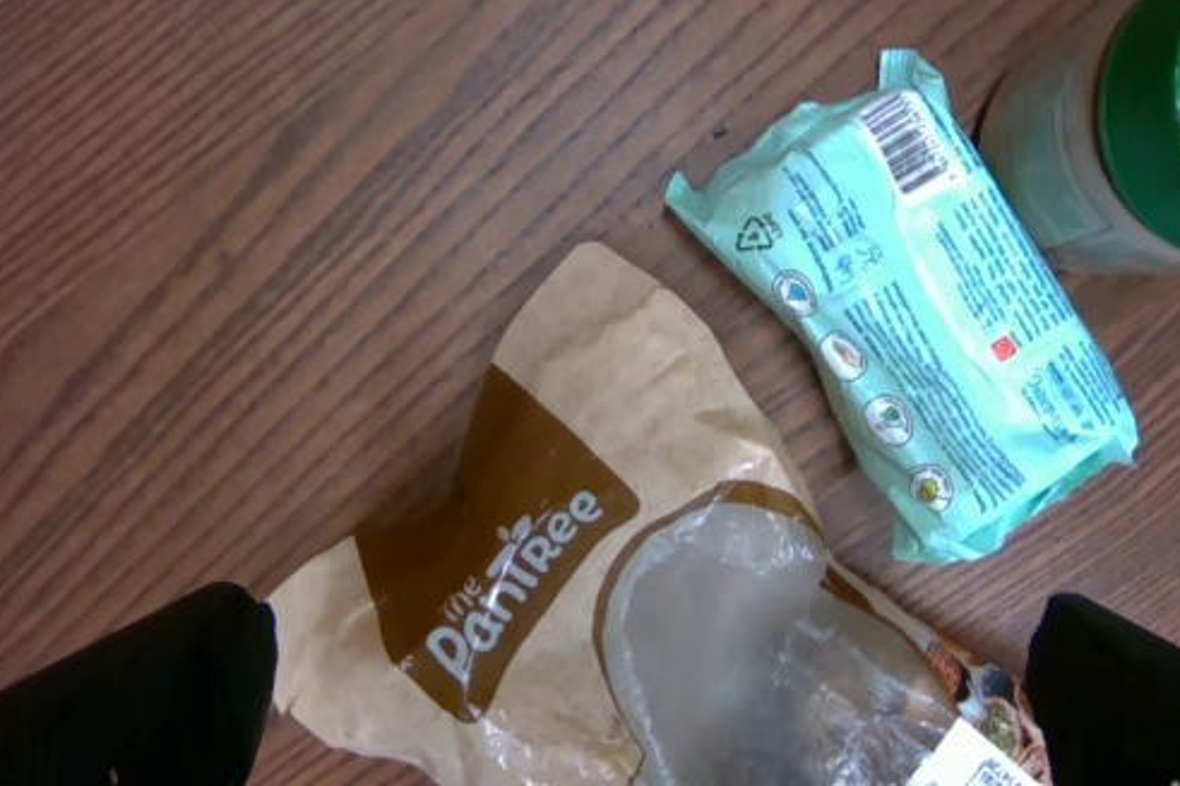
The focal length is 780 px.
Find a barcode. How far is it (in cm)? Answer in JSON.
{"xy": [902, 126], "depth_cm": 20.1}
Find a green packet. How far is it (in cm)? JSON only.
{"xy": [854, 217], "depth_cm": 19.8}
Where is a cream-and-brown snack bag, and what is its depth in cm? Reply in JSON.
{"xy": [614, 628], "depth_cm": 20.9}
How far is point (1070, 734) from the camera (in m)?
0.086
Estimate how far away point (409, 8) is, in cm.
21.8
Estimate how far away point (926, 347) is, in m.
0.201
